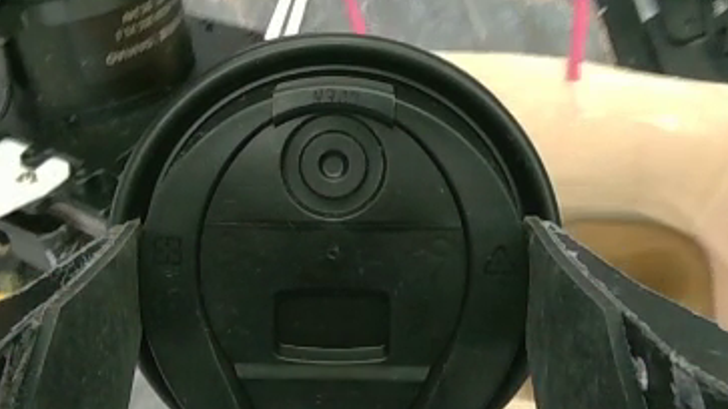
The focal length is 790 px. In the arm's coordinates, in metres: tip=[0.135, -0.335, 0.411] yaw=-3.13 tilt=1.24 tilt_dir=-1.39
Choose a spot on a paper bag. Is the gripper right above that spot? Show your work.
Paper bag: at (668, 169)
Where the gripper would land: (335, 239)
Gap right in the picture ≈ 0.050 m
Gap up in the picture ≈ 0.063 m
Picture right, in the arm's axes = (cos(yaw), sin(yaw)) = (cos(-3.13), sin(-3.13)) = (-1.000, -0.012)
Picture up, in the arm's axes = (-sin(yaw), cos(yaw)) = (0.012, -1.000)
Move = gap right × picture right + gap up × picture up = 0.050 × (-1.000, -0.012) + 0.063 × (0.012, -1.000) = (-0.049, -0.064) m
Target = tip + move = (0.135, -0.335) + (-0.049, -0.064) = (0.086, -0.399) m
Length of the move = √((-0.049)² + (-0.064)²) = 0.081 m
Lined up (within 0.02 m)? 0.081 ≥ 0.02, so no
